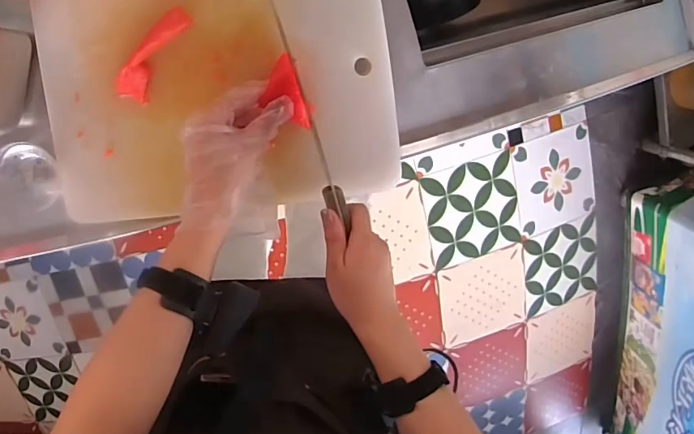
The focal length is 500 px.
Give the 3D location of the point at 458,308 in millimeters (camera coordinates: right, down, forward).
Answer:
(385, 311, 1640)

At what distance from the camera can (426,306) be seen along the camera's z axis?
64.07 inches

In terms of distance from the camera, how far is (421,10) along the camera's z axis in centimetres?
67.0

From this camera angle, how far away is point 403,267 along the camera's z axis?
156.0 centimetres

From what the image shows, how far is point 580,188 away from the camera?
1.58 m

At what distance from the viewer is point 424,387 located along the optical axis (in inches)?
17.43

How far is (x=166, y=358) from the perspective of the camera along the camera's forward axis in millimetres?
385

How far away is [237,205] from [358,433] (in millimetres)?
257

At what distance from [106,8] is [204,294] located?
0.32 meters

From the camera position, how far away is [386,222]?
1.48 meters

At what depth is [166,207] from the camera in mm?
542

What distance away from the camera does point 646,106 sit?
150.0cm

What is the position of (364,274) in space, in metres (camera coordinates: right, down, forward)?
(0.018, 0.054, 0.470)

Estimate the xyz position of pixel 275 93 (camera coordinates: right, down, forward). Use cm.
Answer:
(-6.8, -12.1, 47.6)
